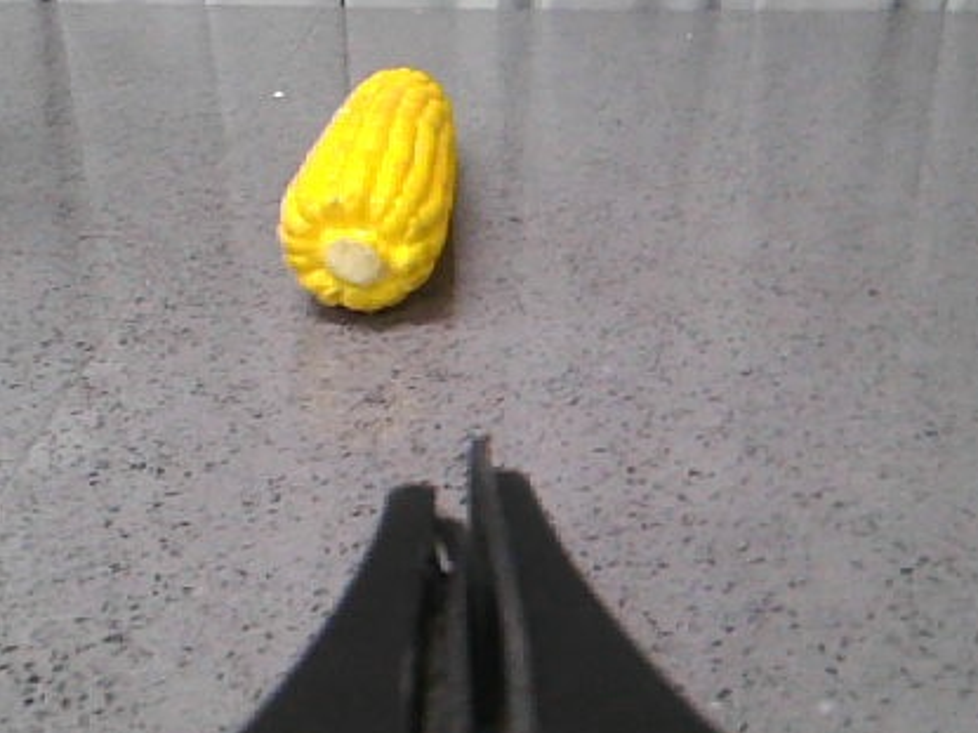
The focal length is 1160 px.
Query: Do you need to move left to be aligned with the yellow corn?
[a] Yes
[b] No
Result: a
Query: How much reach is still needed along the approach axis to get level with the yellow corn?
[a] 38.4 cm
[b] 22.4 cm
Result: b
